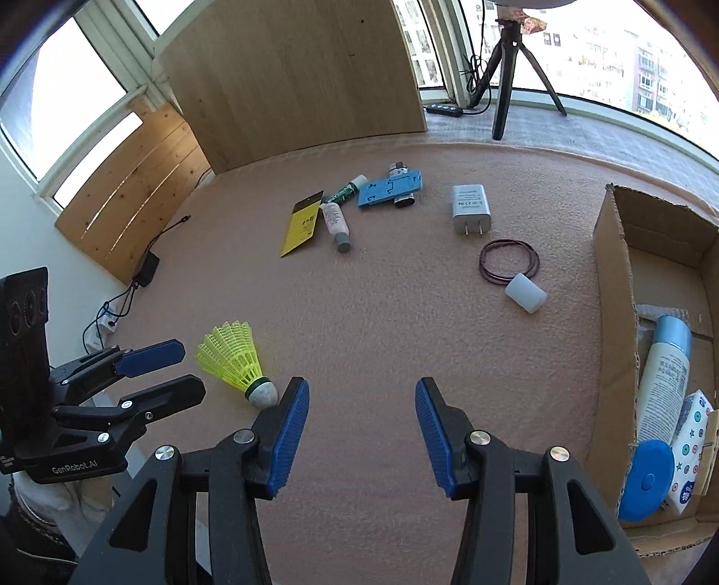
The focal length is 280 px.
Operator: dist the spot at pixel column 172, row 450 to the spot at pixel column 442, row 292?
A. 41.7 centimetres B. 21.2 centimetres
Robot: B.
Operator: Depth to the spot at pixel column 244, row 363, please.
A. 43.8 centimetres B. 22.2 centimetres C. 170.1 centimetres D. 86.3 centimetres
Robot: B.
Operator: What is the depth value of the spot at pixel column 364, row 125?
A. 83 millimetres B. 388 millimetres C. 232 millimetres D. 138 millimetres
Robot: B.
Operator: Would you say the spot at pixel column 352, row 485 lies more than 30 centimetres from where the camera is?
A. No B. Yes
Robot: A.
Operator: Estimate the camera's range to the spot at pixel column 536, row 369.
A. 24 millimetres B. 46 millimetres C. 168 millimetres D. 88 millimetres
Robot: C.
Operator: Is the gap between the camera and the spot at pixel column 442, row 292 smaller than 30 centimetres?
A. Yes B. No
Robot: A.
